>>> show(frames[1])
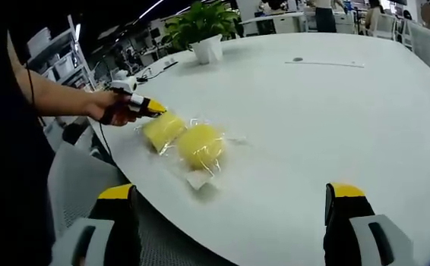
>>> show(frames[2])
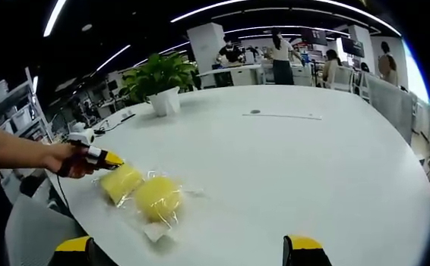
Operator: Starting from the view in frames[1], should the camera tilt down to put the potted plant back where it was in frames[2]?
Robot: No.
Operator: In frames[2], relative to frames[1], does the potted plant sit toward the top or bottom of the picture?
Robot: Bottom.
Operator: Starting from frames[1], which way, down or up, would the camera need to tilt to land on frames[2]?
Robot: Up.
